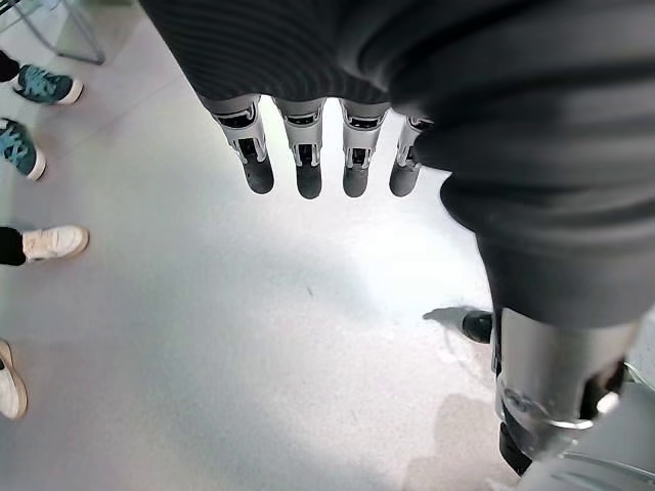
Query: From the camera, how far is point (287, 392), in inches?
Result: Close to 29.0 inches.
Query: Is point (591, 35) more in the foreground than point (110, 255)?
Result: Yep.
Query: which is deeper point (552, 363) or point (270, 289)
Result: My answer is point (270, 289).
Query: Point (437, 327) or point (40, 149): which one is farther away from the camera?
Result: Point (40, 149) is further away.
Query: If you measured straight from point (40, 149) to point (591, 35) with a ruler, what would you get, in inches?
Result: 57.0 inches or so.
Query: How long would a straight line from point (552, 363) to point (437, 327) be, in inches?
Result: About 23.8 inches.
